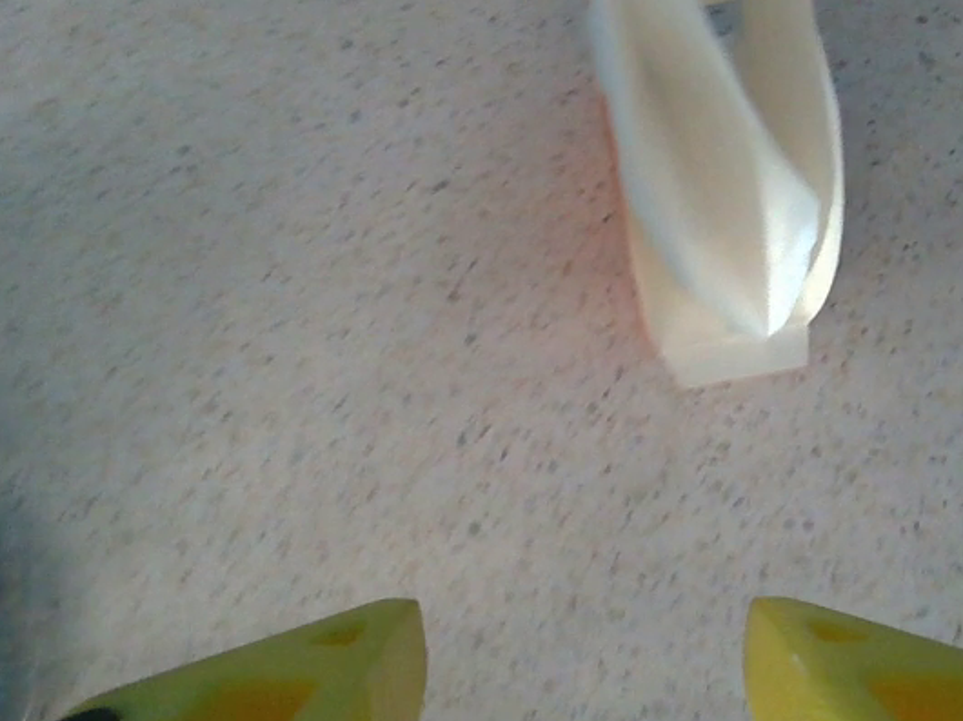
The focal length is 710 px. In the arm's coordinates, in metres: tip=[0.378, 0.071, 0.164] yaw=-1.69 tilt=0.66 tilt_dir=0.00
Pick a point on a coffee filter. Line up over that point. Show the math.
Coffee filter: pixel (716, 166)
Going straight down, the gripper lands at: (622, 558)
Gap right in the image ≈ 0.028 m
Gap up in the image ≈ 0.099 m
Image right, in the arm's axes = (cos(yaw), sin(yaw)) = (cos(-1.69), sin(-1.69)) = (-0.119, -0.993)
Image up, in the arm's axes = (-sin(yaw), cos(yaw)) = (0.993, -0.119)
Move = gap right * image right + gap up * image up = 0.028 * (-0.119, -0.993) + 0.099 * (0.993, -0.119) = (0.095, -0.040) m
Target = tip + move = (0.378, 0.071) + (0.095, -0.040) = (0.473, 0.031) m
Distance to move = sqrt(0.095^2 + (-0.040)^2) = 0.103 m
Lined up to begin with (within 0.02 m)? 0.103 >= 0.02, so no
